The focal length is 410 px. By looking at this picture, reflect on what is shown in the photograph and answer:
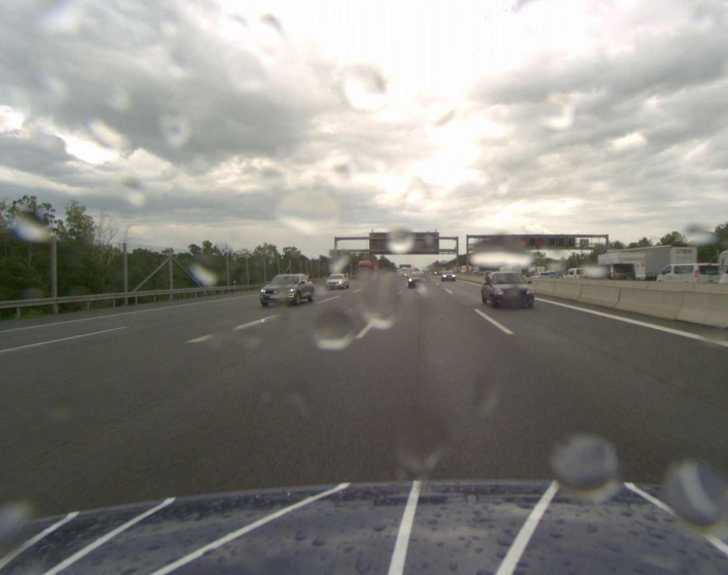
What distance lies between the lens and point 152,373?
7825 millimetres

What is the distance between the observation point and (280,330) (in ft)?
40.9

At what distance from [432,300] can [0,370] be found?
15.3 m

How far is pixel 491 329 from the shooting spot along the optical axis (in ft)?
33.7

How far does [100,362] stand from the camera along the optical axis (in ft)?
29.4

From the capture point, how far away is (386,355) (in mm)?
8115

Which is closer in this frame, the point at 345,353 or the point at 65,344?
the point at 345,353

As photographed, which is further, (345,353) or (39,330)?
(39,330)

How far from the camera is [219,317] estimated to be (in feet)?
53.7

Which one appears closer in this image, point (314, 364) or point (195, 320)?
point (314, 364)

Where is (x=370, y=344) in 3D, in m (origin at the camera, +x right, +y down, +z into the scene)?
(0.22, 1.28, 9.32)

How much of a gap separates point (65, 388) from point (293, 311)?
1122 cm

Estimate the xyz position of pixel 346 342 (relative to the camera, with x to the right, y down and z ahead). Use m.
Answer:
(-0.32, 1.28, 9.83)

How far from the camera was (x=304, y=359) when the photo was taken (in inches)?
325

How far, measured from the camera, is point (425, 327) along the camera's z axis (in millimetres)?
11270

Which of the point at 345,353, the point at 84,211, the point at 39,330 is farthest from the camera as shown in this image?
the point at 84,211

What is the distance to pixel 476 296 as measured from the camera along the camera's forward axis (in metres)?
21.1

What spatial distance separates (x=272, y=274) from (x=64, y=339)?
50.4m

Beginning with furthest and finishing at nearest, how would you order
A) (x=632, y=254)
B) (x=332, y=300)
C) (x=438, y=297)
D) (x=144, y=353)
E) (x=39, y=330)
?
(x=632, y=254)
(x=332, y=300)
(x=438, y=297)
(x=39, y=330)
(x=144, y=353)

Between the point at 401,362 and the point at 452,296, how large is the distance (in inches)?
606

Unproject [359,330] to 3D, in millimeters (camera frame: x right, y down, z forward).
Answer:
(-22, 1201, 11862)

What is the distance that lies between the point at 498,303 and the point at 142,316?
49.1ft

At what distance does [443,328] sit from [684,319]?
6.23m
